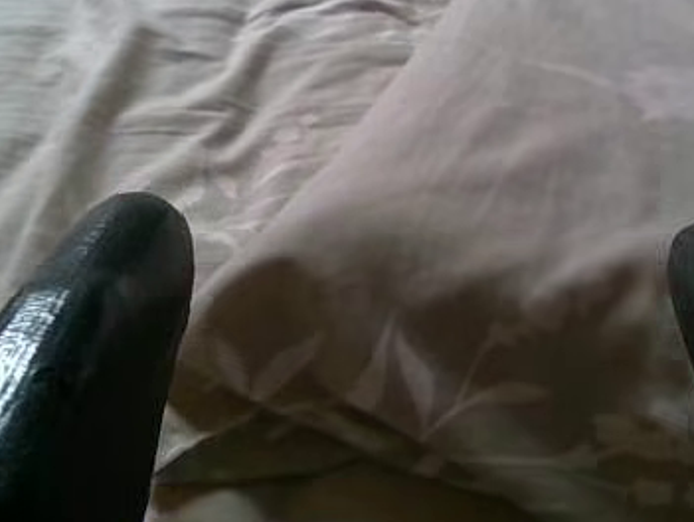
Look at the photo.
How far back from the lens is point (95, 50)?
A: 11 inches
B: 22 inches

B

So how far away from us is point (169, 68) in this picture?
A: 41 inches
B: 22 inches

B

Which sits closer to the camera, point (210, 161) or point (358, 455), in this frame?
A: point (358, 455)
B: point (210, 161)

A

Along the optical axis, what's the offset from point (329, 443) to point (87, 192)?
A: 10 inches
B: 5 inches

B

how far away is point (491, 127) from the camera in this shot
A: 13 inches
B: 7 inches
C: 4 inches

A

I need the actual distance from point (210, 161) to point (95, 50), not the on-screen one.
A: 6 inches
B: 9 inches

A

